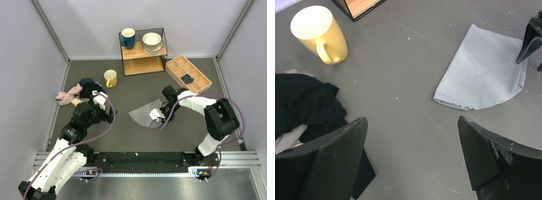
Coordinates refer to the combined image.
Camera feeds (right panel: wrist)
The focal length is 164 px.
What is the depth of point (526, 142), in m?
0.313
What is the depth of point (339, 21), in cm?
43.4
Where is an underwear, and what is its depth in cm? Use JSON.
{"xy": [483, 69], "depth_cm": 36.8}
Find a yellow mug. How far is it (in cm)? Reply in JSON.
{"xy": [319, 35], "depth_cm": 29.3}
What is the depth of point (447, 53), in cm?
38.6
